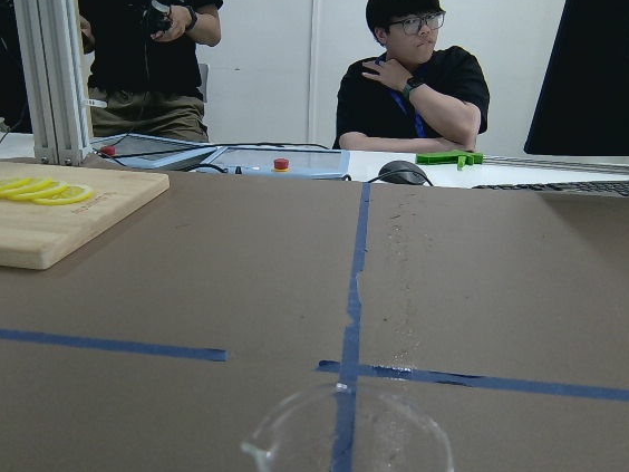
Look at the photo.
What is the distance between the camera and the seated person at pixel (415, 79)? Tell me briefly. Answer: Roughly 1.47m.
Is the surface at (521, 200) less than 1m away from where the picture was taken? Answer yes or no. Answer: Yes.
So how much further back is the surface at (528, 219) than the surface at (183, 349), then? Answer in a sentence. Answer: I'd say 0.25m.
